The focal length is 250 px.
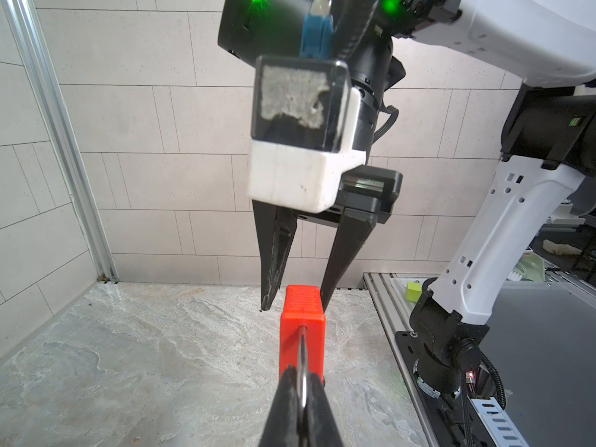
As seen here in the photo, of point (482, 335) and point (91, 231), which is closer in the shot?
point (482, 335)

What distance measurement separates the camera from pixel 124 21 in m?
0.515

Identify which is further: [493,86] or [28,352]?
[493,86]

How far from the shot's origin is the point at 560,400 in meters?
0.390

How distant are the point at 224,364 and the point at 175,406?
92 mm

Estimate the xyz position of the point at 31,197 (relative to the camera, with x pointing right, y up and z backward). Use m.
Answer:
(-0.554, 0.050, -0.511)

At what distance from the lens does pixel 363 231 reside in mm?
157

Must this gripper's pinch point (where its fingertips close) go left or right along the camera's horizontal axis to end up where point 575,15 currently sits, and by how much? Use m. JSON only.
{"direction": "right", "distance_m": 0.223}

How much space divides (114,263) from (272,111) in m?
0.816

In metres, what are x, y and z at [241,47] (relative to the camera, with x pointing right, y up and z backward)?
(-0.037, 0.104, -0.165)

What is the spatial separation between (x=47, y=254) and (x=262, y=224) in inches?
25.82

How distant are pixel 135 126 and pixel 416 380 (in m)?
0.747

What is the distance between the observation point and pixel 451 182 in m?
0.627

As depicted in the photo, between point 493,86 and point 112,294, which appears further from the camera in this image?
point 112,294

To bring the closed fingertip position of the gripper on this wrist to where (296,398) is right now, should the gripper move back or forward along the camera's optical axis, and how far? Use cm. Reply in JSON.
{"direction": "back", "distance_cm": 1.8}

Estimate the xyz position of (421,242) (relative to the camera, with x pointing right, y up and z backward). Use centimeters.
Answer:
(33.2, -5.1, -68.1)

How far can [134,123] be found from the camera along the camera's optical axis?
57.7 centimetres

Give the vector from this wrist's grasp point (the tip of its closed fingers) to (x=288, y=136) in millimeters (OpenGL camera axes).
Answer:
(-1, 82, 9)

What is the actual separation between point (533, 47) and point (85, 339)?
2.477 ft

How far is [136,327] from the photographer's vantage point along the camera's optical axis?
0.510m

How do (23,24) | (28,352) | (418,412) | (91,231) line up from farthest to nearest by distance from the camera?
(91,231) > (23,24) > (28,352) > (418,412)

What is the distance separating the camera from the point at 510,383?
0.415 meters

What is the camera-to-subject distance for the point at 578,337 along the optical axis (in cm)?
51.0

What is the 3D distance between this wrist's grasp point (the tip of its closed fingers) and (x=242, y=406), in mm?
360

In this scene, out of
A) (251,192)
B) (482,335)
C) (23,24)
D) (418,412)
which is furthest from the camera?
(23,24)

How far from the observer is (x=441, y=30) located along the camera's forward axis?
185 millimetres

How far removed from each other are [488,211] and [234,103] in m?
0.511
